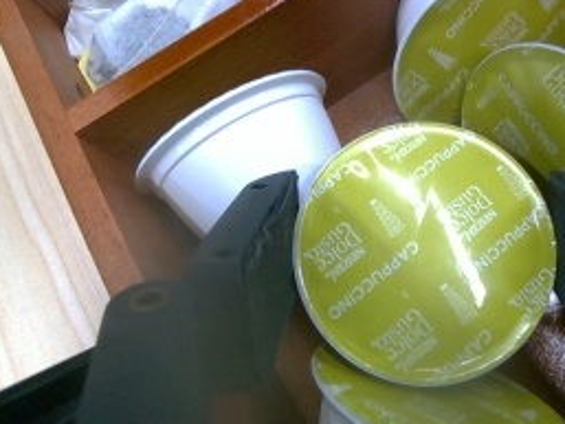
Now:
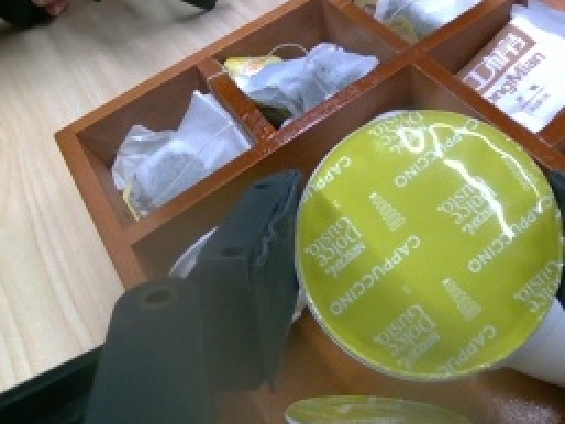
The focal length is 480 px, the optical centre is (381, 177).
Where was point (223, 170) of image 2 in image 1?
[211, 25]
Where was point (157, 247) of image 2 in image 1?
[115, 135]
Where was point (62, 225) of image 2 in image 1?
[19, 106]
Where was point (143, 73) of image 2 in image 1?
out of view
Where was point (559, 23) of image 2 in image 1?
out of view
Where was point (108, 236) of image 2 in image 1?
[44, 117]
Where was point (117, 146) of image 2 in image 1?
out of view
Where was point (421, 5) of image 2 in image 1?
out of view
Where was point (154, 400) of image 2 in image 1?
on the gripper
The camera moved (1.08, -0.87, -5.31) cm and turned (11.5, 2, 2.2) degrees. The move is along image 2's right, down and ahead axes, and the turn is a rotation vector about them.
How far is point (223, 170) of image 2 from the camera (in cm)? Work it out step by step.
In image 1: (211, 25)
Lens distortion: small
Corrected for the turn = (211, 25) rotated by (-11.5, -2, -2.2) degrees = (195, 131)
Disparity in y = 131 - 170 = -39 px
Pixels from centre = 131 - 177 = -46 px
Depth = (focal length * move down - pixels from centre * move ahead) / disparity = (480 * (-0.87) - (-46) * (-5.31)) / (-39) = (-417.6 - 244.26) / (-39) = -661.86 / (-39) = 17.0 cm
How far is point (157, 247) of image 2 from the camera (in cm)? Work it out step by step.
In image 1: (115, 135)
Lens distortion: small
Corrected for the turn = (115, 135) rotated by (-11.5, -2, -2.2) degrees = (92, 243)
Disparity in x = 92 - 157 = -65 px
Pixels from centre = 92 - 381 = -289 px
Depth = (focal length * move right - pixels from centre * move ahead) / disparity = (480 * 1.08 - (-289) * (-5.31)) / (-65) = (518.4 - 1534.59) / (-65) = -1016.19 / (-65) = 15.6 cm
